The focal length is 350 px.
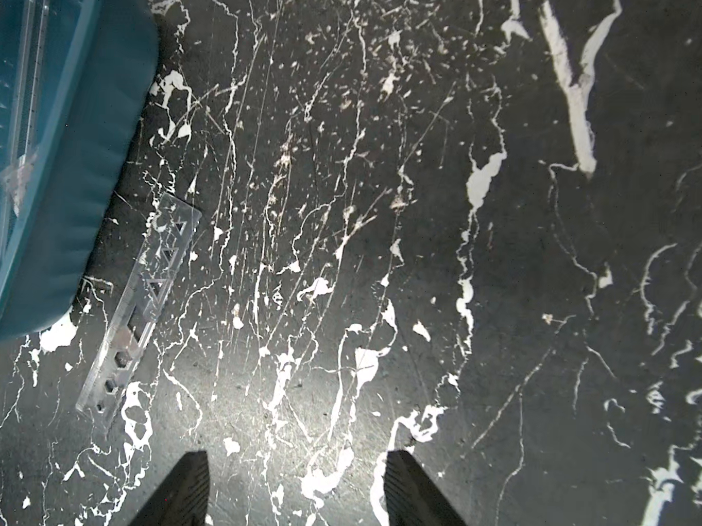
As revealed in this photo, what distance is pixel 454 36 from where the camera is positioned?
195mm

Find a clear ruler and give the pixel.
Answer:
(138, 306)

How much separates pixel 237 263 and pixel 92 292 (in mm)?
114

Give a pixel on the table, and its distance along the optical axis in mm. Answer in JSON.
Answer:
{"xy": [459, 226], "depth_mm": 196}

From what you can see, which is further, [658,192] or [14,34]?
[14,34]

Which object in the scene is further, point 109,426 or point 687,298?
point 109,426

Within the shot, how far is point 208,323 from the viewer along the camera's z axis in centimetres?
21.1

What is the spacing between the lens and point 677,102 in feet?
0.614

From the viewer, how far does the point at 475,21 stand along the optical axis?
0.637 ft

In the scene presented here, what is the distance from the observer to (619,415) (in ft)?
0.625

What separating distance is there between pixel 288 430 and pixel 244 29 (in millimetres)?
230

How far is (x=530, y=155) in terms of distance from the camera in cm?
19.3

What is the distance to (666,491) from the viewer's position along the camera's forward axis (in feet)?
0.620

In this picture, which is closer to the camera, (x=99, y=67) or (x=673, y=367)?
(x=99, y=67)

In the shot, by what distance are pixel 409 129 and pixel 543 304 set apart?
11.0cm

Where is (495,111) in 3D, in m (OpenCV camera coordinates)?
(0.072, -0.072, 0.194)

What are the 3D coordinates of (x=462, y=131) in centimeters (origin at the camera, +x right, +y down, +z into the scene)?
(5.7, -6.4, 19.5)

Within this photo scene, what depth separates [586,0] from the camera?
0.190 metres

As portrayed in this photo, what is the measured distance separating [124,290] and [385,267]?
17.5 cm
